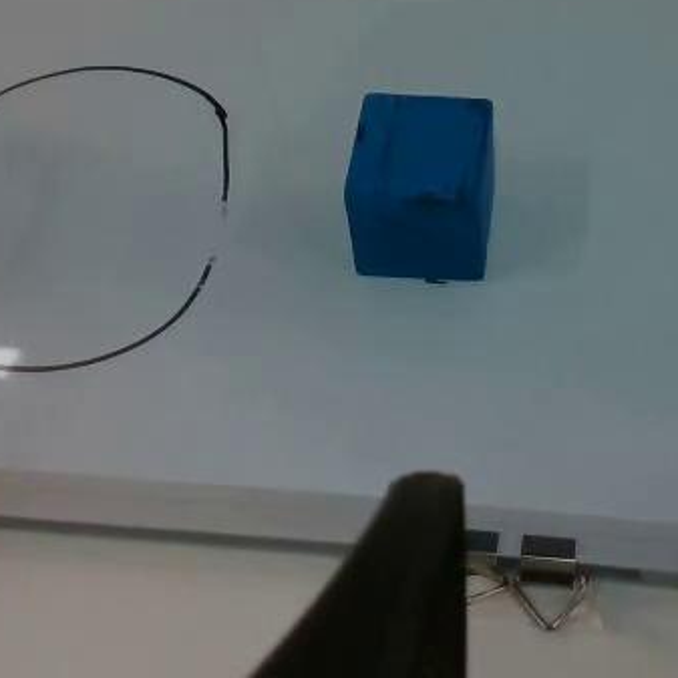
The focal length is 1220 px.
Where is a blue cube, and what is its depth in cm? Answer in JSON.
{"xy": [421, 186], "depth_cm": 42.3}
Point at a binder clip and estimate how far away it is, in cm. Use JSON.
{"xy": [552, 598], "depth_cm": 38.7}
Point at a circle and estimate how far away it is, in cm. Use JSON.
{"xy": [79, 73], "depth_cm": 53.9}
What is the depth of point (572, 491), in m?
0.404
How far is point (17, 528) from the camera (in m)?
0.408
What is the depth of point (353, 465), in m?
0.412
